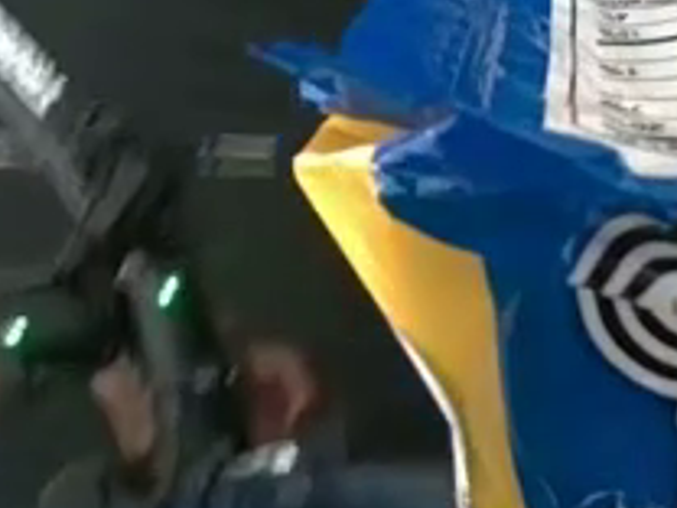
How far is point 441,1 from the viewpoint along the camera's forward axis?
82mm

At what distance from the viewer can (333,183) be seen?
68mm

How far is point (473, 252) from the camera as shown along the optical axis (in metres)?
0.07

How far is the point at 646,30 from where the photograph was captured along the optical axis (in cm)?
7.8

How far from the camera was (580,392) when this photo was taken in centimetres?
6.8

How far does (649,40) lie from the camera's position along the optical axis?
0.08 metres

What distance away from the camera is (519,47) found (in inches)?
2.99

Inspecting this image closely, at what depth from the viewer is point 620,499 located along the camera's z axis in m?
0.07

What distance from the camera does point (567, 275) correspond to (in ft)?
0.21
